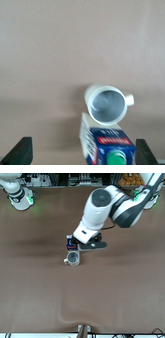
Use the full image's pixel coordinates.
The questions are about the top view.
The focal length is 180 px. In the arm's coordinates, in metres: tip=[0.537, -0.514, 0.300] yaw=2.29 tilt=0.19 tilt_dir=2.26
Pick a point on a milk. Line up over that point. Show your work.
Milk: at (107, 154)
Where the gripper would land: (70, 95)
Error right in the image ≈ 0.048 m
Error up in the image ≈ -0.065 m
Image right, in the arm's axes = (cos(yaw), sin(yaw)) = (cos(2.29), sin(2.29)) = (-0.659, 0.752)
Image up, in the arm's axes = (-sin(yaw), cos(yaw)) = (-0.752, -0.659)
Move = error right × image right + error up × image up = 0.048 × (-0.659, 0.752) + (-0.065) × (-0.752, -0.659) = (0.017, 0.079) m
New position = tip + move = (0.537, -0.514) + (0.017, 0.079) = (0.554, -0.435) m
Length of the move = √(0.017² + 0.079²) = 0.081 m
Lined up to begin with (within 0.02 m)? 0.081 ≥ 0.02, so no
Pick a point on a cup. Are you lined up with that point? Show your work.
Cup: at (105, 104)
Where the gripper would land: (70, 95)
Error right in the image ≈ 0.094 m
Error up in the image ≈ -0.026 m
Image right, in the arm's axes = (cos(yaw), sin(yaw)) = (cos(2.29), sin(2.29)) = (-0.659, 0.752)
Image up, in the arm's axes = (-sin(yaw), cos(yaw)) = (-0.752, -0.659)
Move = error right × image right + error up × image up = 0.094 × (-0.659, 0.752) + (-0.026) × (-0.752, -0.659) = (-0.042, 0.088) m
New position = tip + move = (0.537, -0.514) + (-0.042, 0.088) = (0.495, -0.426) m
Length of the move = √((-0.042)² + 0.088²) = 0.098 m
Lined up (within 0.02 m)? 0.098 ≥ 0.02, so no
